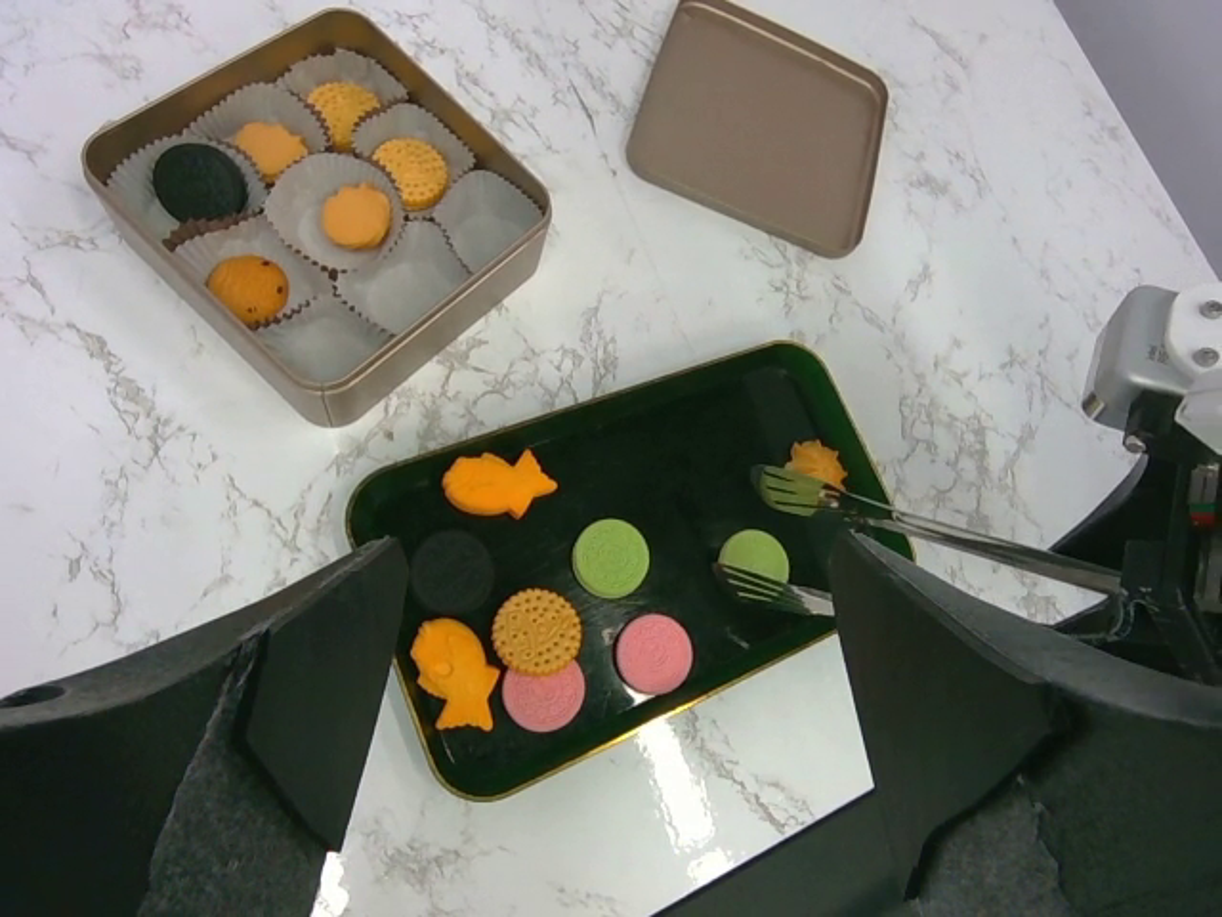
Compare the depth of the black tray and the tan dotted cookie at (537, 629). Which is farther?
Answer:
the black tray
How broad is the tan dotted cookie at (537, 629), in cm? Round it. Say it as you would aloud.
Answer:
five centimetres
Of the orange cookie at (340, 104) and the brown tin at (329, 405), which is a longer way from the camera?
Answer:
the orange cookie
